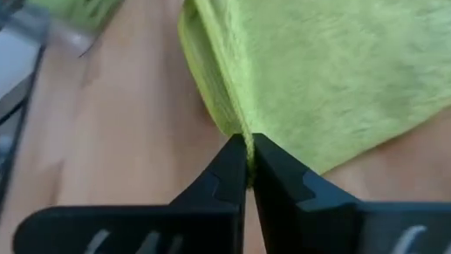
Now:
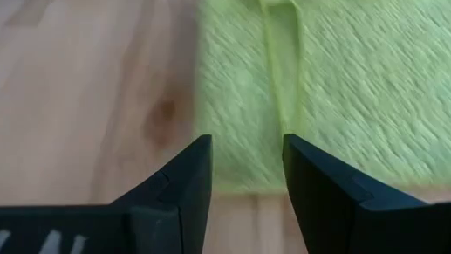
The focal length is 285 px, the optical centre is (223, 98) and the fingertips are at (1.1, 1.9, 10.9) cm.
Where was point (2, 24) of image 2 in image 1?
[79, 87]
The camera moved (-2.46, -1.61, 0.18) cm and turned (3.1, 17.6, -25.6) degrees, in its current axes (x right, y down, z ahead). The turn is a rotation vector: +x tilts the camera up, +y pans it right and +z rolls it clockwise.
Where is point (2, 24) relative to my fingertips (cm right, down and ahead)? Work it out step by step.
Match in image 1: (79, 87)
Lens distortion: small, but there's too little parallax to triangulate reliably
Depth ≈ 23.1 cm
Right of the camera ≈ -18.2 cm
Down from the camera ≈ -6.1 cm
From the fingertips = (right, down, depth) - fingertips = (-18.2, -6.1, 23.1) - (1.1, 1.9, 10.9) = (-19.3, -8.0, 12.2) cm
If I closed now, would that point be between the fingertips? no
